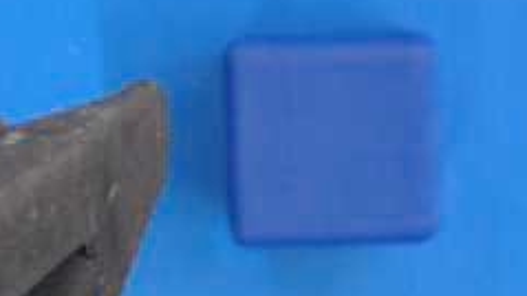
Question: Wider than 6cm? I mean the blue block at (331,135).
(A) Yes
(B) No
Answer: (B) No

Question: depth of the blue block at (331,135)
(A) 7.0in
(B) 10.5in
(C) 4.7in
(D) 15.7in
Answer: (B) 10.5in

